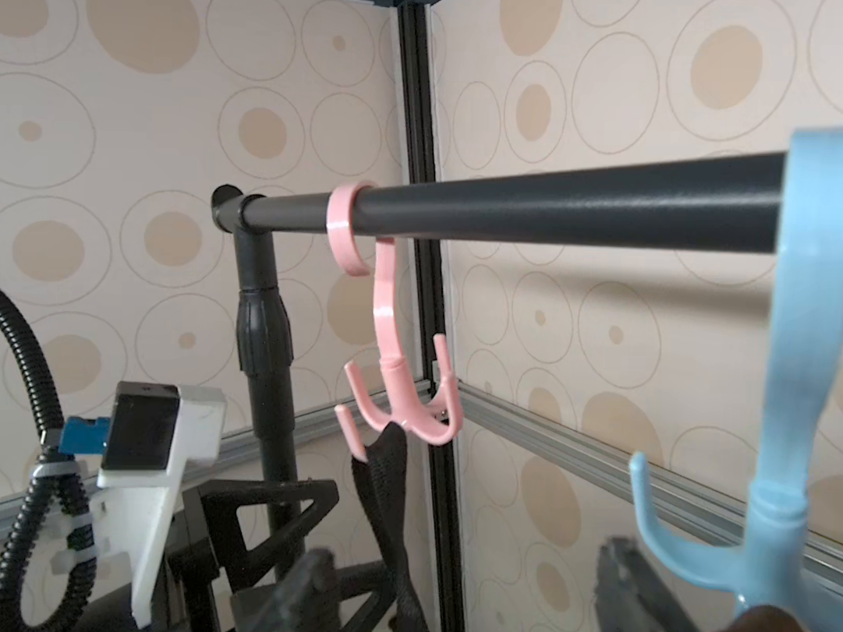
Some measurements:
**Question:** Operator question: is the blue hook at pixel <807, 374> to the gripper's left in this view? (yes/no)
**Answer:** No

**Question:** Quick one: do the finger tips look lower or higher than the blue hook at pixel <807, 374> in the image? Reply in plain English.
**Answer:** In the image, the finger tips appear lower than the blue hook at pixel <807, 374>.

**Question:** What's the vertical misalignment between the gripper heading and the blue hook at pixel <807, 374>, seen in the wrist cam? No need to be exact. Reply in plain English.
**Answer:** Moving 0.03 metres up aligns it.

